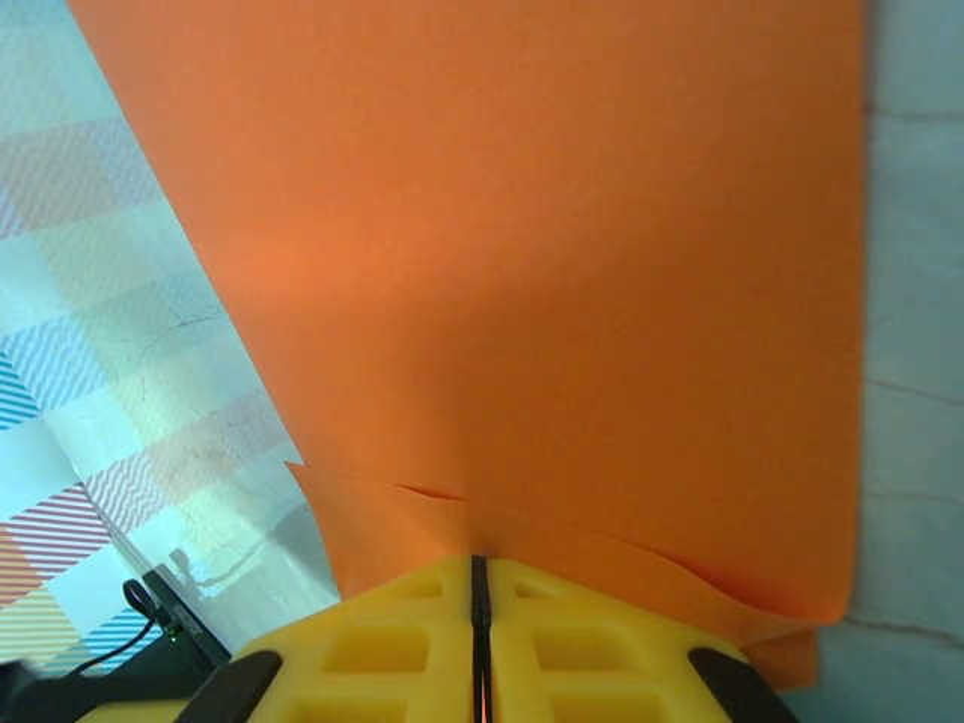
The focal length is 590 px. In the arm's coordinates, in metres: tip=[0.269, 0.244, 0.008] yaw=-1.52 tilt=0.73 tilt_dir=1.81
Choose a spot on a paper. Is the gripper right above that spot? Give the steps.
Paper: pixel (543, 271)
Where the gripper would land: (493, 577)
Offset right in the picture ≈ 0.008 m
Offset up in the picture ≈ 0.056 m
Picture right, in the arm's axes = (cos(yaw), sin(yaw)) = (cos(-1.52), sin(-1.52)) = (0.051, -0.999)
Picture up, in the arm's axes = (-sin(yaw), cos(yaw)) = (0.999, 0.051)
Move = offset right * picture right + offset up * picture up = 0.008 * (0.051, -0.999) + 0.056 * (0.999, 0.051) = (0.056, -0.005) m
New position = tip + move = (0.269, 0.244) + (0.056, -0.005) = (0.325, 0.239) m
Distance to move = sqrt(0.056^2 + (-0.005)^2) = 0.056 m
Lined up (within 0.02 m)? 0.056 >= 0.02, so no
